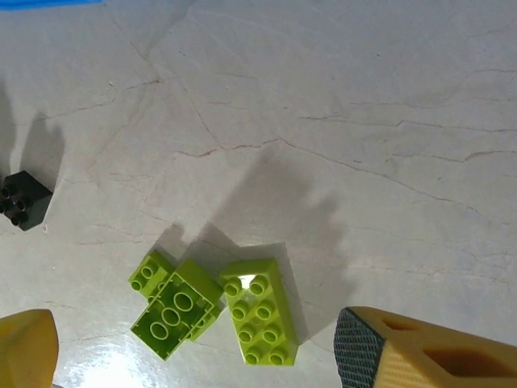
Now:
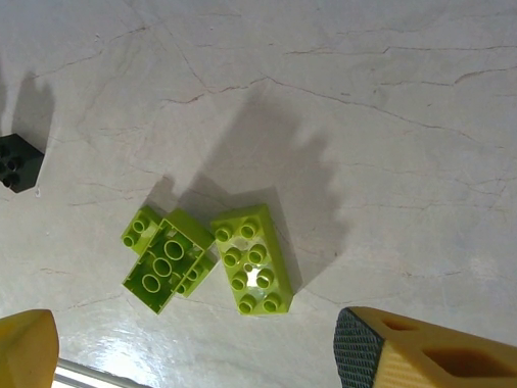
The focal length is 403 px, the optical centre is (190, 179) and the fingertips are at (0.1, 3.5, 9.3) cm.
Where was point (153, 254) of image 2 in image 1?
[162, 303]
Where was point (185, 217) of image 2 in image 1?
[194, 268]
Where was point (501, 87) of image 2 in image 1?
[510, 167]
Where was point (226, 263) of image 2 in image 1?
[234, 316]
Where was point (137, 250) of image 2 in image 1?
[145, 294]
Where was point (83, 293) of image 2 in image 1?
[87, 328]
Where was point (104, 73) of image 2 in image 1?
[116, 120]
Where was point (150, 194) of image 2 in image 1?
[159, 240]
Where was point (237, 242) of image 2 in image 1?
[245, 296]
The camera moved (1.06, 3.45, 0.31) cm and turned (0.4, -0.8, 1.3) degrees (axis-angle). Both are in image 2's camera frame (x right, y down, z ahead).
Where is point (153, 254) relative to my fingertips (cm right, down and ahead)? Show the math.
In image 1: (162, 303)
Lens distortion: small
Corrected for the turn = (162, 303) rotated by (-0.4, 0.8, -1.3) degrees = (170, 307)
Parallax in y = 307 − 254 = 53 px
Pixels from centre = 307 − 179 = 128 px
Depth = (focal length × move down − pixels from centre × move ahead) / parallax = (403 × 3.45 − 128 × 0.31) / 53 = (1390.35 − 39.68) / 53 = 1350.67 / 53 = 25.5 cm
Right of the camera = (x − centre x) × depth / focal length = (153 − 190) × 25.5 / 403 = -2.3 cm
Down from the camera = (y − centre y) × depth / focal length = (254 − 179) × 25.5 / 403 = 4.7 cm
Offset = (right, down, depth) − fingertips = (-2.3, 4.7, 25.5) − (0.1, 3.5, 9.3) = (-2.4, 1.2, 16.2) cm
Would closing now pinch that exact spot? no
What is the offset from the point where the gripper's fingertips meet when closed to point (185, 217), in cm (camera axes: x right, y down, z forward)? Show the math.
In image 1: (194, 268)
Lens distortion: small
Corrected for the turn = (194, 268) rotated by (-0.4, 0.8, -1.3) degrees = (202, 271)
Parallax in y = 271 − 217 = 54 px
Pixels from centre = 271 − 179 = 92 px
Depth = (focal length × move down − pixels from centre × move ahead) / parallax = (403 × 3.45 − 92 × 0.31) / 54 = (1390.35 − 28.52) / 54 = 1361.83 / 54 = 25.2 cm
Right of the camera = (x − centre x) × depth / focal length = (185 − 190) × 25.2 / 403 = -0.3 cm
Down from the camera = (y − centre y) × depth / focal length = (217 − 179) × 25.2 / 403 = 2.4 cm
Offset = (right, down, depth) − fingertips = (-0.3, 2.4, 25.2) − (0.1, 3.5, 9.3) = (-0.4, -1.1, 15.9) cm
Would closing now pinch that exact spot? no
